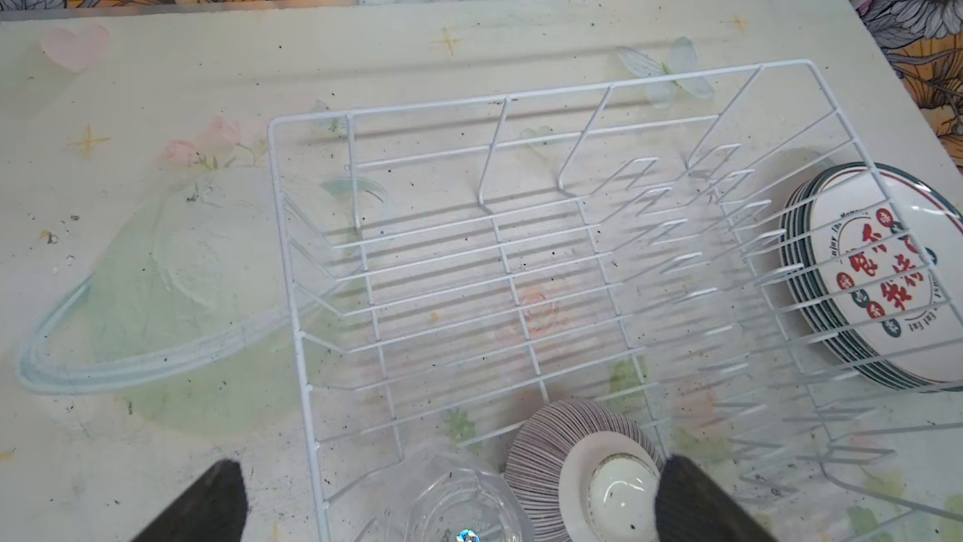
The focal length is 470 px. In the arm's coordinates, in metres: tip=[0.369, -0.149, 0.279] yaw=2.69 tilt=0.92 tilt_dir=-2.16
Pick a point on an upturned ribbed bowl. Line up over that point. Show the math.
Upturned ribbed bowl: at (584, 513)
Where the gripper would land: (387, 469)
Gap right in the image ≈ 0.110 m
Gap up in the image ≈ -0.022 m
Image right, in the arm's axes = (cos(yaw), sin(yaw)) = (cos(2.69), sin(2.69)) = (-0.900, 0.436)
Image up, in the arm's axes = (-sin(yaw), cos(yaw)) = (-0.436, -0.900)
Move = gap right * image right + gap up * image up = 0.110 * (-0.900, 0.436) + (-0.022) * (-0.436, -0.900) = (-0.089, 0.068) m
New position = tip + move = (0.369, -0.149) + (-0.089, 0.068) = (0.280, -0.081) m
Distance to move = sqrt((-0.089)^2 + 0.068^2) = 0.112 m
Lined up before the move (within 0.02 m)? 0.112 >= 0.02, so no
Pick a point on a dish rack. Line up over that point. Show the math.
Dish rack: at (525, 253)
Where the gripper would land: (387, 469)
Gap right in the image ≈ 0.111 m
Gap up in the image ≈ 0.157 m
Image right, in the arm's axes = (cos(yaw), sin(yaw)) = (cos(2.69), sin(2.69)) = (-0.900, 0.436)
Image up, in the arm's axes = (-sin(yaw), cos(yaw)) = (-0.436, -0.900)
Move = gap right * image right + gap up * image up = 0.111 * (-0.900, 0.436) + 0.157 * (-0.436, -0.900) = (-0.168, -0.093) m
New position = tip + move = (0.369, -0.149) + (-0.168, -0.093) = (0.201, -0.242) m
Distance to move = sqrt((-0.168)^2 + (-0.093)^2) = 0.192 m
Lined up before the move (within 0.02 m)? 0.192 >= 0.02, so no
